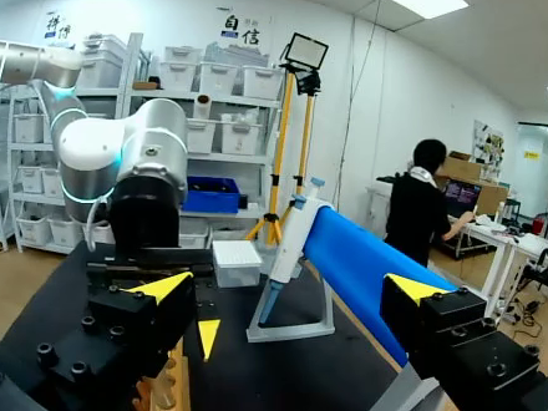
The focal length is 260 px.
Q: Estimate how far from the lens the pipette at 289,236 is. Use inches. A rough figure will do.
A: Approx. 13 in.
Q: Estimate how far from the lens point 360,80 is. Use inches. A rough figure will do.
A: Approx. 97 in.
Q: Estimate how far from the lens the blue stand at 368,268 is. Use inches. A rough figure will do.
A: Approx. 9 in.
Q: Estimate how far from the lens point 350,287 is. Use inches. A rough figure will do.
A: Approx. 9 in.
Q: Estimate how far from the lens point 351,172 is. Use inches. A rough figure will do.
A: Approx. 106 in.
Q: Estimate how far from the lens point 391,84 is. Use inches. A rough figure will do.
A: Approx. 101 in.
